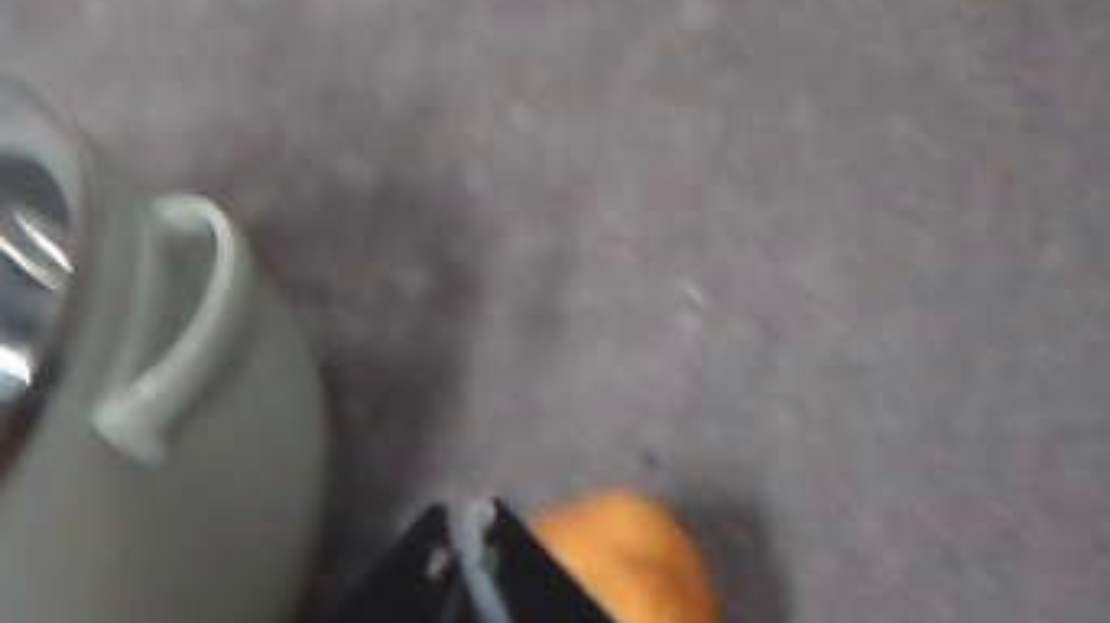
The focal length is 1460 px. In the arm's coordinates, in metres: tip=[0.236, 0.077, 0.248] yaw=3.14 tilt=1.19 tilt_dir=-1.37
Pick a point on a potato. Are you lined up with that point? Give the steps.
Potato: at (631, 588)
Where the gripper would land if lowered straight down: below the picture
Gap right in the picture ~ -0.047 m
Gap up in the picture ~ 0.109 m
Picture right, in the arm's axes = (cos(yaw), sin(yaw)) = (cos(3.14), sin(3.14)) = (-1.000, 0.002)
Picture up, in the arm's axes = (-sin(yaw), cos(yaw)) = (-0.002, -1.000)
Move = gap right * picture right + gap up * picture up = -0.047 * (-1.000, 0.002) + 0.109 * (-0.002, -1.000) = (0.047, -0.109) m
Goal = tip + move = (0.236, 0.077) + (0.047, -0.109) = (0.283, -0.032) m
Length of the move = sqrt(0.047**2 + (-0.109)**2) = 0.119 m
Lined up (within 0.02 m)? 0.119 >= 0.02, so no
